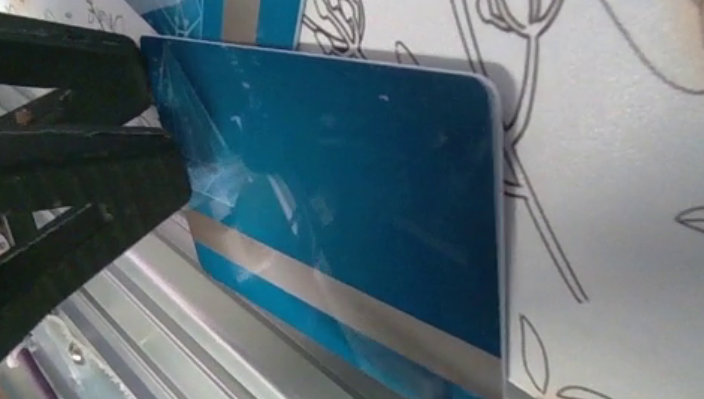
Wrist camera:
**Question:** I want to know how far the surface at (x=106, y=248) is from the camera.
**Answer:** approx. 11.2 cm

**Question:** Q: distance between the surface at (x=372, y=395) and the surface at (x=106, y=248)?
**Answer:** approx. 5.5 cm

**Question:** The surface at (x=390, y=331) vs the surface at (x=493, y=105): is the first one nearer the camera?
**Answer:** no

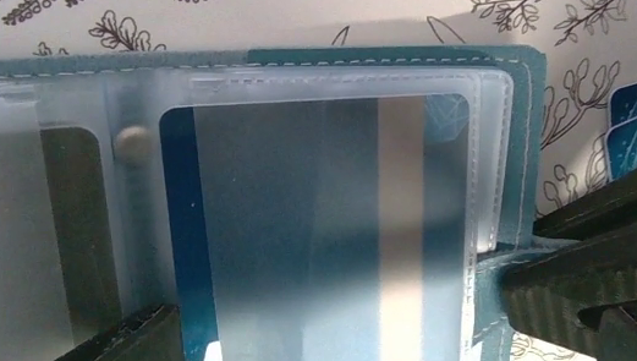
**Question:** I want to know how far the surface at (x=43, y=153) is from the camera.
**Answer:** approx. 8.7 cm

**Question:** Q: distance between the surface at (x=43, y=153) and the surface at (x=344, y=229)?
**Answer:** approx. 5.1 cm

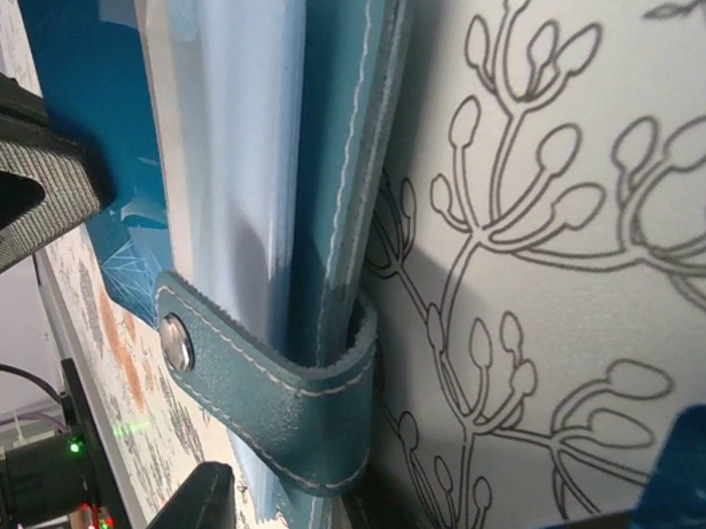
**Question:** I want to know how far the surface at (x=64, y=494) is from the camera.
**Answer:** approx. 40.3 cm

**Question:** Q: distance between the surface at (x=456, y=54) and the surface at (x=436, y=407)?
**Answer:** approx. 4.2 cm

